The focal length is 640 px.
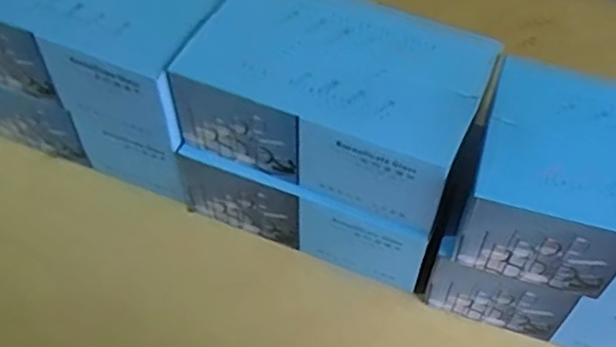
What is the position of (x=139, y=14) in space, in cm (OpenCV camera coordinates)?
(-18.1, -17.0, 72.2)

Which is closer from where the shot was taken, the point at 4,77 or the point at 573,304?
the point at 573,304

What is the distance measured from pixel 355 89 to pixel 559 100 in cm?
20.0

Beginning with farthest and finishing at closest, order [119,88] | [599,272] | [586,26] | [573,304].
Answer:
[586,26] → [119,88] → [573,304] → [599,272]

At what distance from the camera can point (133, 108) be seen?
0.718 meters

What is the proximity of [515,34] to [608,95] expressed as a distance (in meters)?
0.464

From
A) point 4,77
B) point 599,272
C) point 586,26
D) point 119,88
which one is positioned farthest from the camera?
point 586,26

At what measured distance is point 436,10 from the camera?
1.128m

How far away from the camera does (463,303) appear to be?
2.289 feet

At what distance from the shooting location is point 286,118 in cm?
62.6

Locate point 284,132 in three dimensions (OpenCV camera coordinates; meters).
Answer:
(-0.023, -0.040, 0.640)

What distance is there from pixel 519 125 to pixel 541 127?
0.071 feet

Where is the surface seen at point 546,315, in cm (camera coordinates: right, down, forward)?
(25.8, 15.3, 66.2)

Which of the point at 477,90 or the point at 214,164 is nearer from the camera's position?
the point at 477,90

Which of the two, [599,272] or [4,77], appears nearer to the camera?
[599,272]

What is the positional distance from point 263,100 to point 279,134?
0.040 meters

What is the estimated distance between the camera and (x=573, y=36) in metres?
1.036

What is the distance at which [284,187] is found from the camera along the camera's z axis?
69.7cm

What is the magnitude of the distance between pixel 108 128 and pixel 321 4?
281 millimetres

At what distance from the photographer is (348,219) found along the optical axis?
0.690 metres

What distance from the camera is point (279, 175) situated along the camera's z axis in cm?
69.6

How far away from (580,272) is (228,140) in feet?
1.244

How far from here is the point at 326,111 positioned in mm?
622
